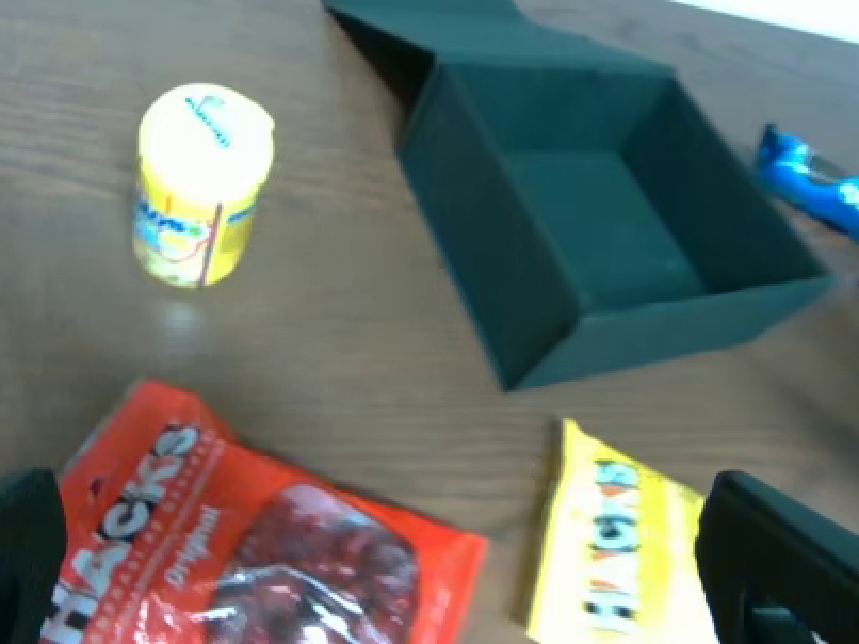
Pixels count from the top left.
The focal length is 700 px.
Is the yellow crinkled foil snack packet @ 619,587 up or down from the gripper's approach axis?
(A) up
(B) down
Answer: (B)
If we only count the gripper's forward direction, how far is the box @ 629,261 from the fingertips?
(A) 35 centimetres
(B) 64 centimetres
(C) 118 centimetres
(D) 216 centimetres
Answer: (A)
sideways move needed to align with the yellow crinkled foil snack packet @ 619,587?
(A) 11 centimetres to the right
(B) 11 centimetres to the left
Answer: (A)
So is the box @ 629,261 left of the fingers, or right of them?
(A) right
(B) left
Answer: (A)
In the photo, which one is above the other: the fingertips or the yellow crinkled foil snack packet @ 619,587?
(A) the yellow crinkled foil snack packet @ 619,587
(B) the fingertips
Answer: (B)
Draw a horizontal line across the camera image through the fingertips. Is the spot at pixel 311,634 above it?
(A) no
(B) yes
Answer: (A)
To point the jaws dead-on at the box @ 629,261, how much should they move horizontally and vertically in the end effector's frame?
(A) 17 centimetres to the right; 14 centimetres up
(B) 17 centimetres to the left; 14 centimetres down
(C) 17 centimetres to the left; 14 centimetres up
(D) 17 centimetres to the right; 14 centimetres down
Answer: (D)
